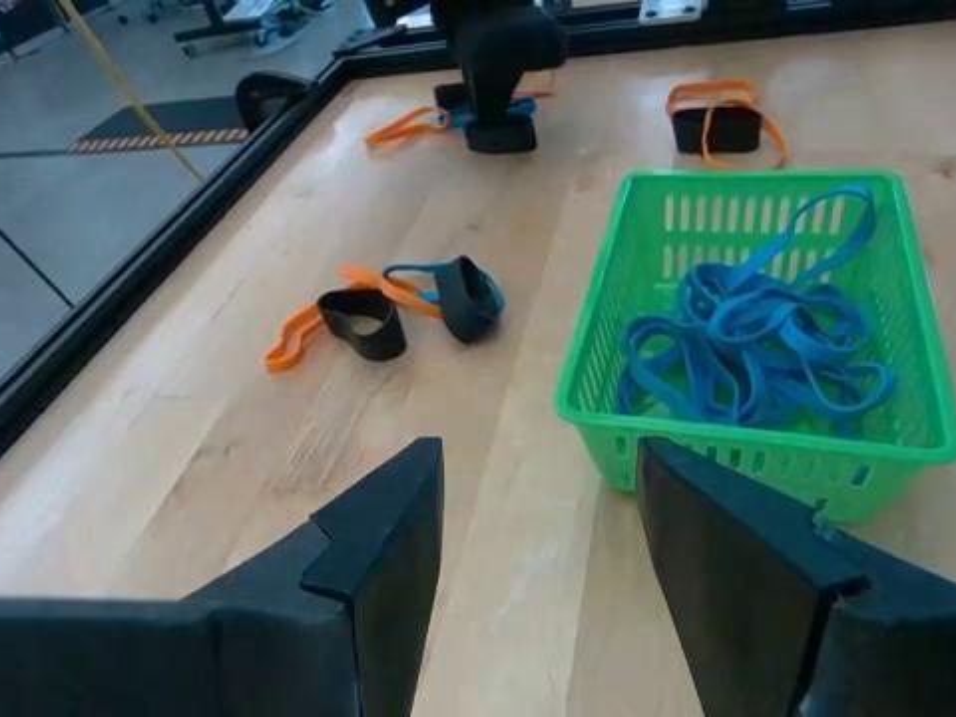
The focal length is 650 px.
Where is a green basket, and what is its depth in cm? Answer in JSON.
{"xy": [692, 218], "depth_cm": 29.7}
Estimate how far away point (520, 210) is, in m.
0.401
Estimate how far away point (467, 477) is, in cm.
26.3
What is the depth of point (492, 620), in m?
0.218
